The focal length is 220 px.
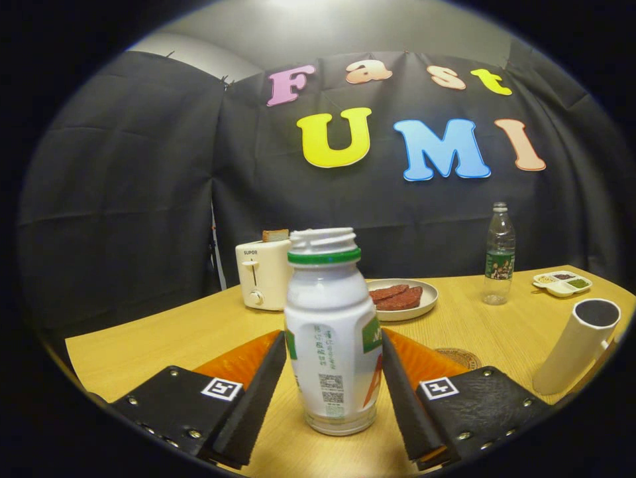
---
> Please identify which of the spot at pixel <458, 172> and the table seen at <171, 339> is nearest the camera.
The table seen at <171, 339>, I think.
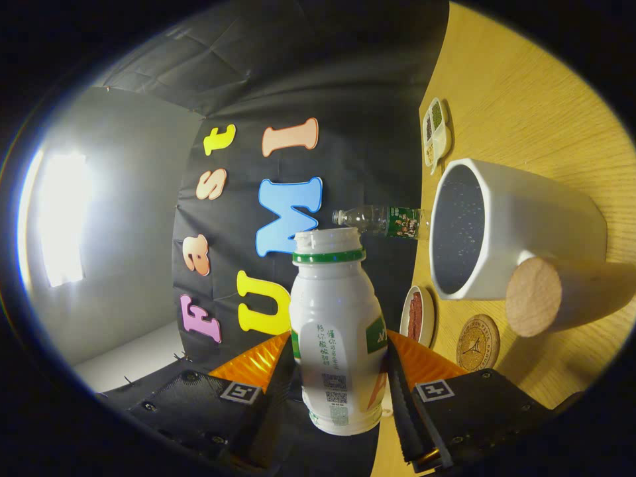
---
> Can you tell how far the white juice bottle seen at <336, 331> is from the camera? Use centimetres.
Estimated at 9.1 cm.
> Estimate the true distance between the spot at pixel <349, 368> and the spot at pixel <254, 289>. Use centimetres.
90.5 cm or so.
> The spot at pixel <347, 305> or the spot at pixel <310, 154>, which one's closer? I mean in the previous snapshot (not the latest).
The spot at pixel <347, 305> is closest.
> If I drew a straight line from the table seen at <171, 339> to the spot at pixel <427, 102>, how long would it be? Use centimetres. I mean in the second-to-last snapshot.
The distance is about 118.4 cm.
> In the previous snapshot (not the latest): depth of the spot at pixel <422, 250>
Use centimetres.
The camera is 68.2 cm from the spot at pixel <422, 250>.
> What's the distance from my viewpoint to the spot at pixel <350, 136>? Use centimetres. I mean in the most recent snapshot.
That's 76.1 cm.
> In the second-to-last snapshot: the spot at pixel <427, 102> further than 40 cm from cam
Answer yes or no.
Yes
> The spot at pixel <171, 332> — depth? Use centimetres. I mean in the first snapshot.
The camera is 28.9 cm from the spot at pixel <171, 332>.
